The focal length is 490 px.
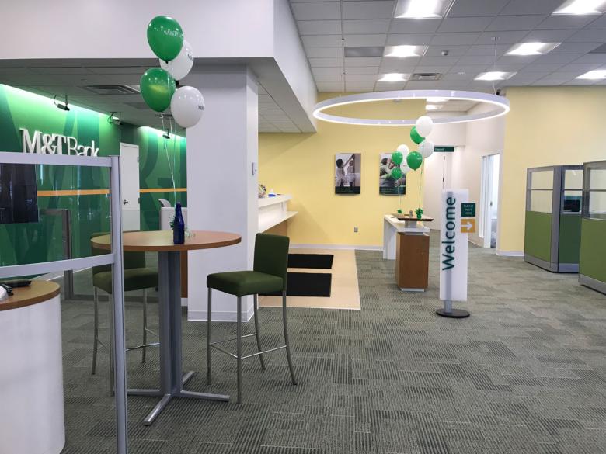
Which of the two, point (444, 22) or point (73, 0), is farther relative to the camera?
point (444, 22)

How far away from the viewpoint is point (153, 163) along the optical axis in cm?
1162

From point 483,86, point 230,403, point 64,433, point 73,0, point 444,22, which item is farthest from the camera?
point 483,86

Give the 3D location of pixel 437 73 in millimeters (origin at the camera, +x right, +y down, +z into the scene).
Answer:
(2314, -2656, 8438)

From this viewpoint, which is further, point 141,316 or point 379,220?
point 379,220

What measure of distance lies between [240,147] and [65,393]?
260 cm

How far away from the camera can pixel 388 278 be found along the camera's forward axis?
280 inches

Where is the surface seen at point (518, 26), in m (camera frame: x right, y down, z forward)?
(2.67, -2.48, 6.04)

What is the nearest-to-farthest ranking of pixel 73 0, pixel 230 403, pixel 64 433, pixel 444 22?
pixel 64 433, pixel 230 403, pixel 73 0, pixel 444 22

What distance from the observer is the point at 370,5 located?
536 cm

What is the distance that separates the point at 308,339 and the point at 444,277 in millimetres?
1581

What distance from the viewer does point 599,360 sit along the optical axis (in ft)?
12.4

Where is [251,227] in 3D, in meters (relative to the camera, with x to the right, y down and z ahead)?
(-0.53, 0.01, 4.98)

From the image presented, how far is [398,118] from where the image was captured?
10.2 meters

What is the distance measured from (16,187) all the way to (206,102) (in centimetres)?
319

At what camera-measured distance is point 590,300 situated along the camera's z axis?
19.1 ft

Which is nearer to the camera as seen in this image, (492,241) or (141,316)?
(141,316)

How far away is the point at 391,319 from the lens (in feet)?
16.2

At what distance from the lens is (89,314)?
16.4ft

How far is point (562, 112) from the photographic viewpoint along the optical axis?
9.39 meters

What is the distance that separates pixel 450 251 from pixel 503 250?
537 cm

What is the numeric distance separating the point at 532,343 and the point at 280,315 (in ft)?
7.76

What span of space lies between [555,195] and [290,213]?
495cm
